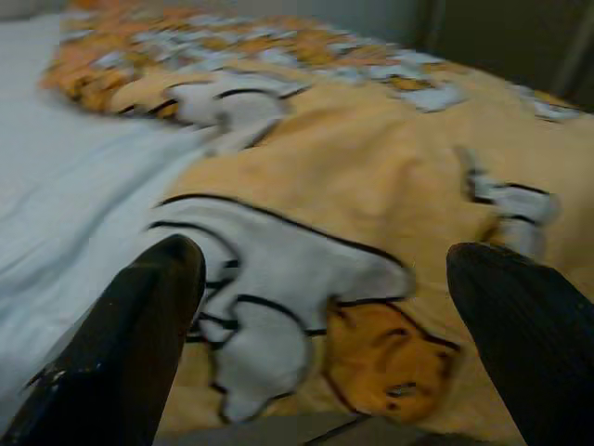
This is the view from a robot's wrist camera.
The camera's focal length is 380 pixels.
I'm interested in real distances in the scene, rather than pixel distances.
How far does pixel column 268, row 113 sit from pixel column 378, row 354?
Approx. 27.1 cm.
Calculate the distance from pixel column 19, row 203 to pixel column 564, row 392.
Approx. 37.8 cm.
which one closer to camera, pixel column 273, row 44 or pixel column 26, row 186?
Pixel column 26, row 186.
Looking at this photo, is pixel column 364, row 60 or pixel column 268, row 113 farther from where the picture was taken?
Pixel column 364, row 60.
